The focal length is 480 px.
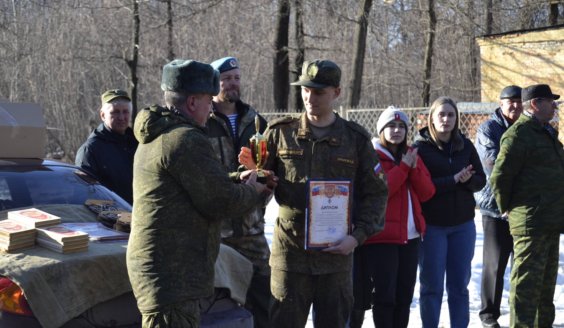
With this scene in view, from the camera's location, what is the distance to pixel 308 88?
2.84m

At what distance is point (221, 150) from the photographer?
371 centimetres

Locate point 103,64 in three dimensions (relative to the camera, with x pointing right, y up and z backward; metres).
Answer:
(-7.19, 4.00, -19.20)

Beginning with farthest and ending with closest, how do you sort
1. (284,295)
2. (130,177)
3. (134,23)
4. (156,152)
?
1. (134,23)
2. (130,177)
3. (284,295)
4. (156,152)

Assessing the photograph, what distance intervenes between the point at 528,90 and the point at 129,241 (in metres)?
3.41

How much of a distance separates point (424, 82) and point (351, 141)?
14.4 metres

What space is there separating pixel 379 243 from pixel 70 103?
16919mm

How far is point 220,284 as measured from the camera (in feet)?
9.28

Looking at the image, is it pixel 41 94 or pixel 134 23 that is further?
pixel 41 94

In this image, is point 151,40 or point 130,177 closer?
point 130,177

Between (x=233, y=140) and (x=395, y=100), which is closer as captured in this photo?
(x=233, y=140)

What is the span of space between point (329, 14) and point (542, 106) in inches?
435

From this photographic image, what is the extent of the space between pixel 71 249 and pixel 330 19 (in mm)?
16016

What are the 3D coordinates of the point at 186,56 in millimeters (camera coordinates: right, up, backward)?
(-3809, 4284, -18969)

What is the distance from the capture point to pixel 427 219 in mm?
4090

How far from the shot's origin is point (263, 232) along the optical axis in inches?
151

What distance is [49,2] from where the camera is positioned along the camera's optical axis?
57.7 ft

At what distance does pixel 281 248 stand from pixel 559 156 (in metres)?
2.54

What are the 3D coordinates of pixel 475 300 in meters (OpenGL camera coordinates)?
(2.00, -1.41, -4.92)

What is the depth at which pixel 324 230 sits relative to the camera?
2740mm

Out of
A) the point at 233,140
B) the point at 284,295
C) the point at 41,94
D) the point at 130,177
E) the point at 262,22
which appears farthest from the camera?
the point at 262,22

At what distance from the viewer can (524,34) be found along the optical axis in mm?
13547

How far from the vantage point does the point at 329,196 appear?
273cm
